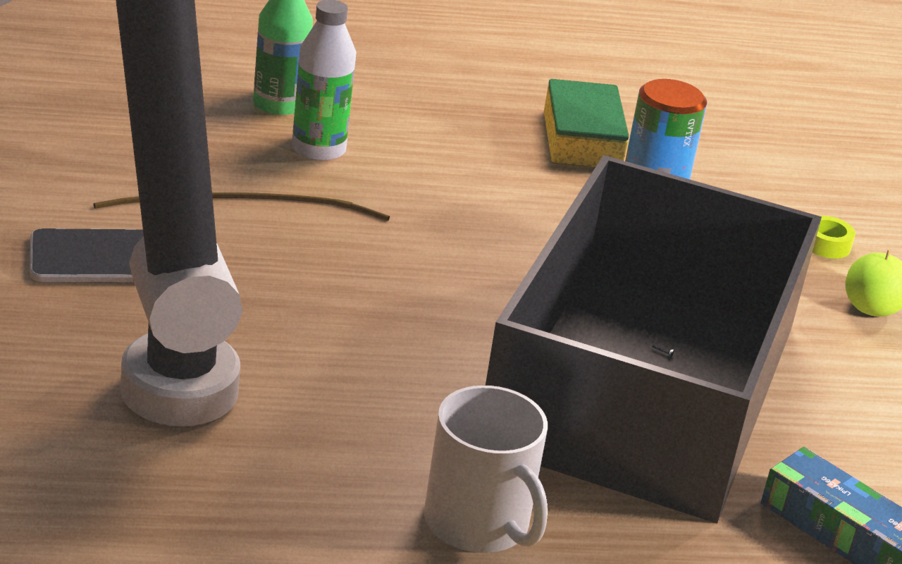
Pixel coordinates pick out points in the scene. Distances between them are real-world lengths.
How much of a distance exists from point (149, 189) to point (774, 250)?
1.905 feet

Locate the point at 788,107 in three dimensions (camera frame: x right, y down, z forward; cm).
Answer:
(37.5, -19.4, 203.4)

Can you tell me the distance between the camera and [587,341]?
5.239 feet

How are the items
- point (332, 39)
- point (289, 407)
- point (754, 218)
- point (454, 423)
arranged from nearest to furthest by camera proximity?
point (454, 423), point (289, 407), point (754, 218), point (332, 39)

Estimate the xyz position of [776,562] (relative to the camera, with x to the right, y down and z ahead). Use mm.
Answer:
(246, 212, 1387)

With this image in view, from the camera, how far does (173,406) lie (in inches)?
55.84

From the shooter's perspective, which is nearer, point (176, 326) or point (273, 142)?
point (176, 326)

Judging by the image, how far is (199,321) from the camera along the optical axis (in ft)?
4.55

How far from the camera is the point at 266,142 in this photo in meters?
1.83

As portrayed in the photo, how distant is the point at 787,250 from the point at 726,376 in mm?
129

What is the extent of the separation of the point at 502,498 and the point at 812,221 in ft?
1.41

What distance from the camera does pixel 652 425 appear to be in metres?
1.39

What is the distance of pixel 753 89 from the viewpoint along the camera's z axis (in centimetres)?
206.2

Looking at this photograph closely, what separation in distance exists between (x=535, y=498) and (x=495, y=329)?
15.5 cm

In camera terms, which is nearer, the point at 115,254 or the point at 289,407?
the point at 289,407

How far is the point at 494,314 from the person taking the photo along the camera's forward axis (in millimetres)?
1620

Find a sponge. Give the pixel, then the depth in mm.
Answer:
[584,123], 1858 mm

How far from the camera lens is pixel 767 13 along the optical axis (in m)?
2.24
